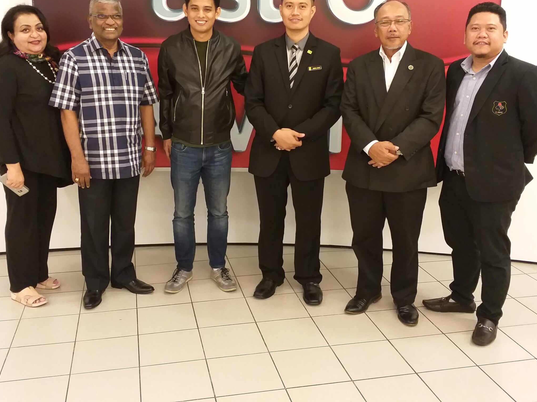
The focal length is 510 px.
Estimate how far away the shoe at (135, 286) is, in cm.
298.8
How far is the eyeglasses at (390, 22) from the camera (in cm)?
241.2
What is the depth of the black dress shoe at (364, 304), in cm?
284.4
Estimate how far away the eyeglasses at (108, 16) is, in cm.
263.5
